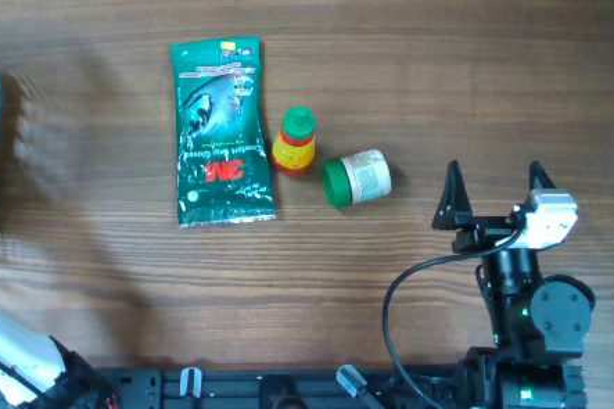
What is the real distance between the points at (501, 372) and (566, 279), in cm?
12.0
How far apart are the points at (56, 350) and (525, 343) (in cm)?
49.3
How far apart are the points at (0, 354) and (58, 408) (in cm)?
12.9
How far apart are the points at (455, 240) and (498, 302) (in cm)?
8.3
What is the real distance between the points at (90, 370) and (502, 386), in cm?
45.1
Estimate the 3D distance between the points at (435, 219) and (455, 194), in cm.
4.9
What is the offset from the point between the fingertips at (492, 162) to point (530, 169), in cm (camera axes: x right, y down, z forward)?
4.7, 0.8, 0.7
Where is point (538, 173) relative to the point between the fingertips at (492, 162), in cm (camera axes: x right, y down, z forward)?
4.9, 1.3, -1.1
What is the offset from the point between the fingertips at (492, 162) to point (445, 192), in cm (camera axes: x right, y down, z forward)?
-5.7, 3.4, -0.7
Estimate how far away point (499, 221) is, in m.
0.678
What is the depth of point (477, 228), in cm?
67.3
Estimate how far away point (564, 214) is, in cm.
68.8
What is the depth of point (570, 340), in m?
0.573
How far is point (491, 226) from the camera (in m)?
0.675
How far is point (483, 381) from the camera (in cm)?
64.2
